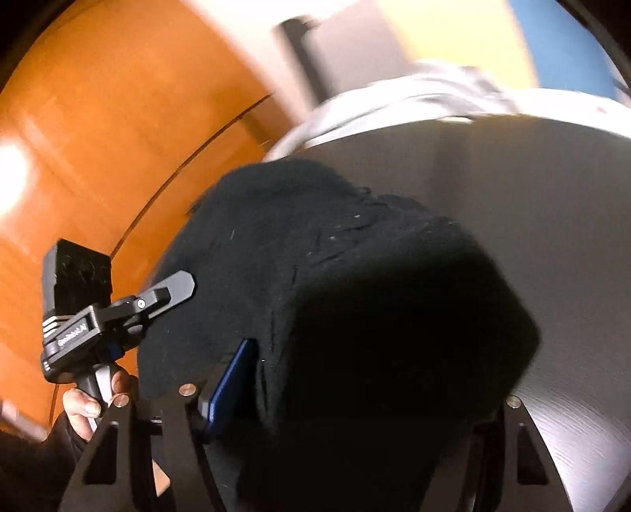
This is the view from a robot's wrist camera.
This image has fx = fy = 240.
### Of point (x=212, y=96) and point (x=439, y=194), which has the smaller depth? Reply in plain English.
From the camera's viewpoint, the closer of point (x=212, y=96) and point (x=439, y=194) is point (x=439, y=194).

### What's the range from the camera to point (x=394, y=97)? Round it. Reply in plain English.
Point (x=394, y=97) has a depth from the camera of 21 in.

### Tell me the distance from the camera to point (x=192, y=151). Round it. Reply in plain English.
In camera coordinates, point (x=192, y=151) has a depth of 36 in.

